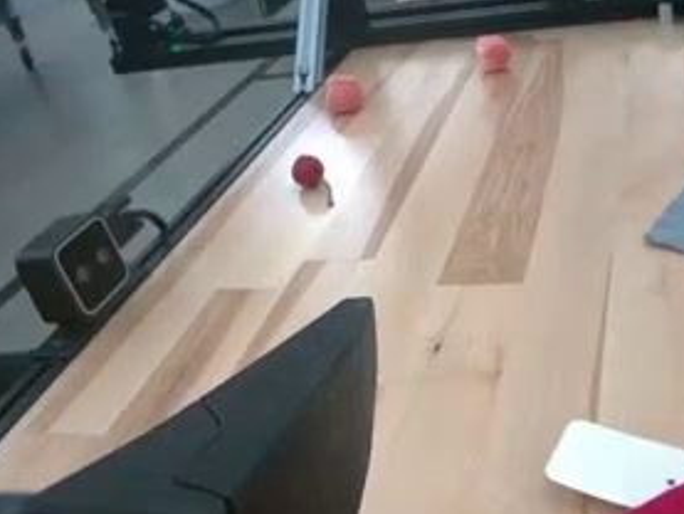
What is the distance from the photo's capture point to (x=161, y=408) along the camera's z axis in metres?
0.396

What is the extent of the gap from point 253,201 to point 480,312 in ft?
0.721

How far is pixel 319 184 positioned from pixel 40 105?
3.629 meters

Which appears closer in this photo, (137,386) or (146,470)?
(146,470)

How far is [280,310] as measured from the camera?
439 millimetres

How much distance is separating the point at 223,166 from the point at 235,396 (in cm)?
55.6

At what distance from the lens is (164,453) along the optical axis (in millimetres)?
69

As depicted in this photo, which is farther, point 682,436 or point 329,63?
point 329,63

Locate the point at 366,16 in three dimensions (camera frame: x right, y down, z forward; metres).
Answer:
(0.026, -0.242, 0.794)

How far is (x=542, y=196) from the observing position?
0.468m

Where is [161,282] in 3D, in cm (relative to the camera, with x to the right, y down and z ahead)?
(-10.4, 1.4, 49.8)

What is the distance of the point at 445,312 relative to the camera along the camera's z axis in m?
0.400

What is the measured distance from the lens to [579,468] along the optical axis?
0.291 meters

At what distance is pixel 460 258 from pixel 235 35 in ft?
1.765

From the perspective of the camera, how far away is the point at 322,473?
0.270 feet

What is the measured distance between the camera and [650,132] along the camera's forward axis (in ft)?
1.648

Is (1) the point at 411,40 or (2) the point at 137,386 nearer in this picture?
(2) the point at 137,386

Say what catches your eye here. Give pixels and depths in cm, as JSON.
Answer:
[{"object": "cherry", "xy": [309, 169], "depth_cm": 55.0}, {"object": "small white cube", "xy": [618, 463], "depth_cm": 28.8}]
